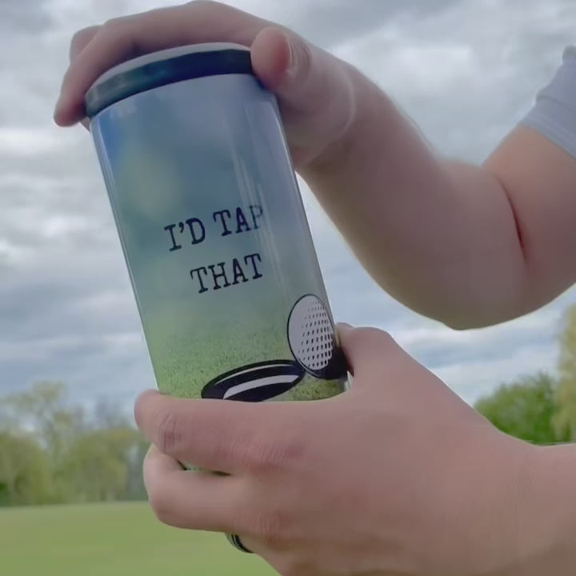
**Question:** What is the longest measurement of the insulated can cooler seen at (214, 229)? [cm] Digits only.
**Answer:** 14.0

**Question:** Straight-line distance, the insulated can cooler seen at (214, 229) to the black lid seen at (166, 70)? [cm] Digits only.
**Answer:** 6.3

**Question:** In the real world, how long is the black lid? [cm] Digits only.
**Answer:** 6.4

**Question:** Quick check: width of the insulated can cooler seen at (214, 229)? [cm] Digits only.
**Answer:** 7.1

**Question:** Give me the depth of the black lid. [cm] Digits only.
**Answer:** 48.0

